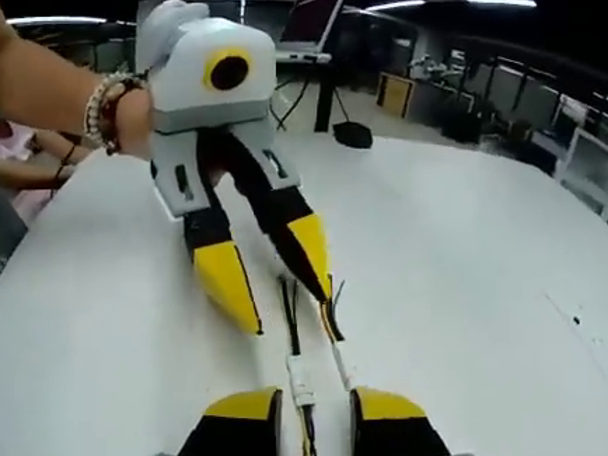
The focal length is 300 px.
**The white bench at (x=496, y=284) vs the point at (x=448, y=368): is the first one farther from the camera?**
Yes

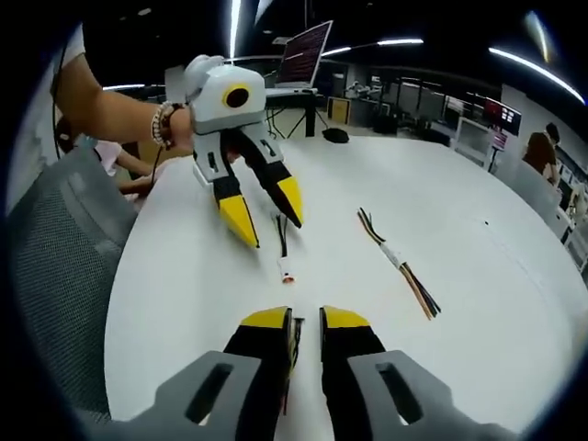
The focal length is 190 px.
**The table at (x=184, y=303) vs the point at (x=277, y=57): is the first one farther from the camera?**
No

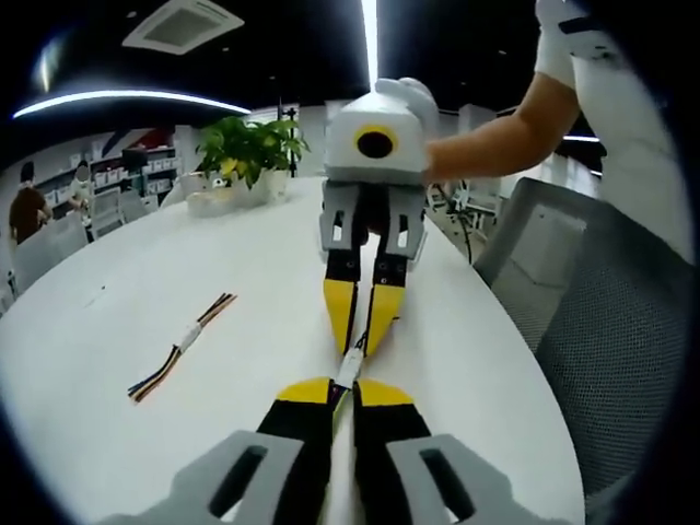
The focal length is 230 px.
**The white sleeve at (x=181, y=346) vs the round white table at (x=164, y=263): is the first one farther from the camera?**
No

